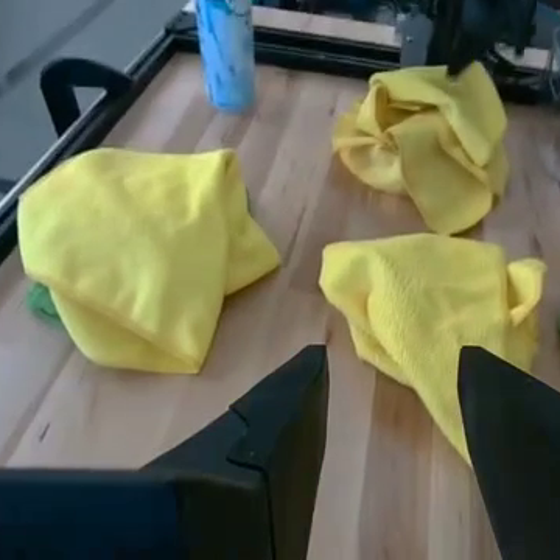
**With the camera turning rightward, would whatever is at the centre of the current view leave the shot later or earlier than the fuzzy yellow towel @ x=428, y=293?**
earlier

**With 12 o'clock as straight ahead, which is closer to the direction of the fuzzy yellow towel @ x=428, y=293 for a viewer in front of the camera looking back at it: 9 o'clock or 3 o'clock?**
9 o'clock

